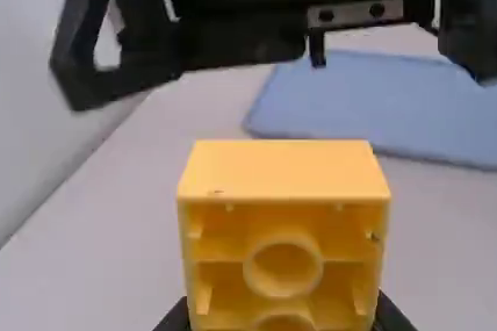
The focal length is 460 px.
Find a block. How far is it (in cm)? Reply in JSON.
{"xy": [285, 220], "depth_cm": 7.4}
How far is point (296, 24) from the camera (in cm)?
16.7
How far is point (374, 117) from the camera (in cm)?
62.2
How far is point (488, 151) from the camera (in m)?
0.561
